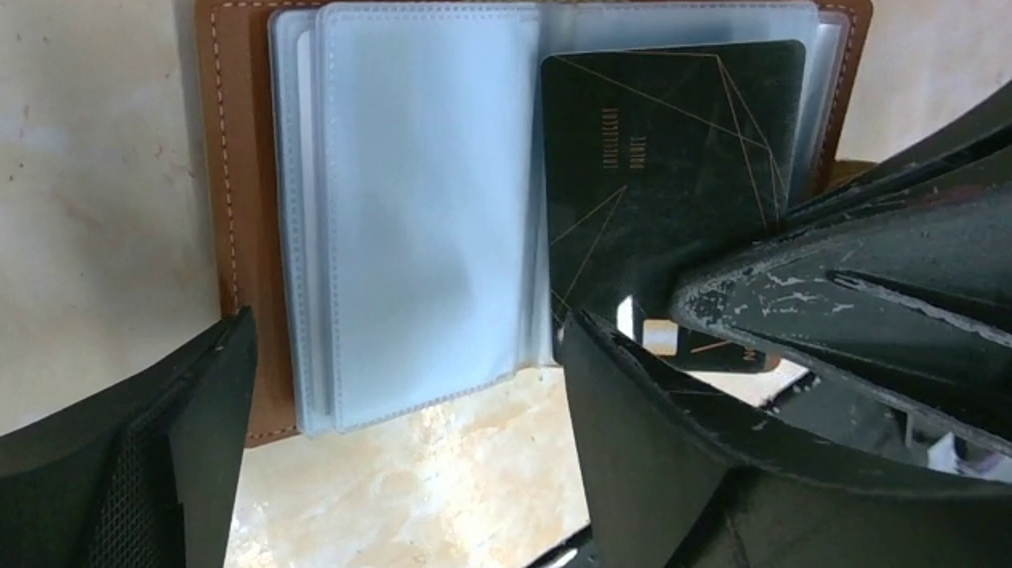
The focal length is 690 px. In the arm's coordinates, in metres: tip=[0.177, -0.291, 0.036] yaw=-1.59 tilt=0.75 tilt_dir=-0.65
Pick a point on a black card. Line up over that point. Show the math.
Black card: pixel (668, 119)
Spot straight below the gripper: (385, 310)
Error right in the image ≈ 0.061 m
Error up in the image ≈ 0.042 m
Image right, in the arm's axes = (cos(yaw), sin(yaw)) = (cos(-1.59), sin(-1.59)) = (-0.019, -1.000)
Image up, in the arm's axes = (-sin(yaw), cos(yaw)) = (1.000, -0.019)
Move = error right × image right + error up × image up = 0.061 × (-0.019, -1.000) + 0.042 × (1.000, -0.019) = (0.041, -0.062) m
New position = tip + move = (0.177, -0.291) + (0.041, -0.062) = (0.218, -0.353) m
Length of the move = √(0.041² + (-0.062)²) = 0.074 m
Lined up already (within 0.02 m)? 0.074 ≥ 0.02, so no
